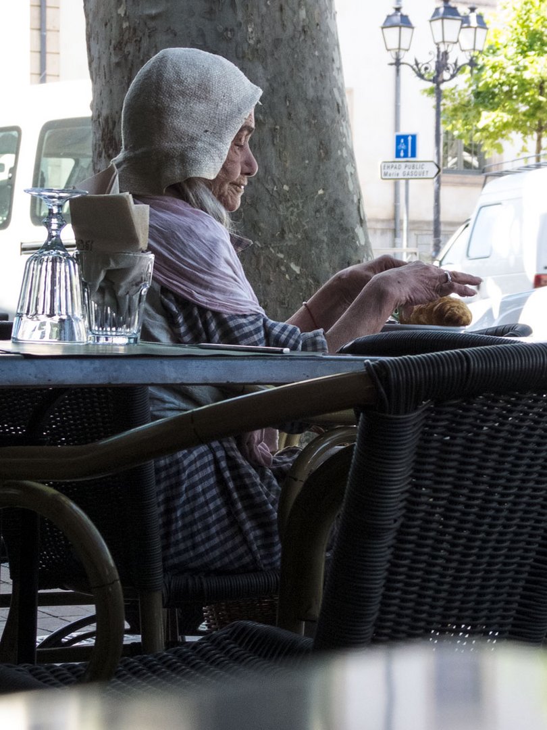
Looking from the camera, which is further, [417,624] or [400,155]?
[400,155]

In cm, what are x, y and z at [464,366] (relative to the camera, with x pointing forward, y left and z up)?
(184, -16, 0)

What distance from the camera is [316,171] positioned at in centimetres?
958

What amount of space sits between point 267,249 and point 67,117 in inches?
486

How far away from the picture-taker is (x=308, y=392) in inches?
74.6

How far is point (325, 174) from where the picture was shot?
9.63 m

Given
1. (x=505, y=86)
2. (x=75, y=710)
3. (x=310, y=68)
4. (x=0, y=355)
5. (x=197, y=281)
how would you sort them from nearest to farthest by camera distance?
(x=75, y=710)
(x=0, y=355)
(x=197, y=281)
(x=310, y=68)
(x=505, y=86)

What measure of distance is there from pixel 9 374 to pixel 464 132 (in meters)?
40.9

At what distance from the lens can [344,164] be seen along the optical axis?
985cm

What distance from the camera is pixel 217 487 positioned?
13.0 feet

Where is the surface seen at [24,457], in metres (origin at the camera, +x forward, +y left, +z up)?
(2.47, 0.28, -0.10)

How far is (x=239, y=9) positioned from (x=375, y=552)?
25.1 ft

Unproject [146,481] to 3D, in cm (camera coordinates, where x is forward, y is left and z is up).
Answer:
(354, 21, -19)

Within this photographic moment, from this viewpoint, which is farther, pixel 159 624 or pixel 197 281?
pixel 197 281

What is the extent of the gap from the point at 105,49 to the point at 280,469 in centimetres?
577

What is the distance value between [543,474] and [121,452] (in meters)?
0.47

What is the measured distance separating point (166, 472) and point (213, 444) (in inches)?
6.3

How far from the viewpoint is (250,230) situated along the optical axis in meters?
9.44

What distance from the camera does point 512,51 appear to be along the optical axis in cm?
4151

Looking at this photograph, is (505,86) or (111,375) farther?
(505,86)

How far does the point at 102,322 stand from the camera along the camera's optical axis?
12.1 feet

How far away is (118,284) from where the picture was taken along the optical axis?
3636mm

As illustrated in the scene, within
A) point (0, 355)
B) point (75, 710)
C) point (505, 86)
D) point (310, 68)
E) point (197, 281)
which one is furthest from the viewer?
point (505, 86)
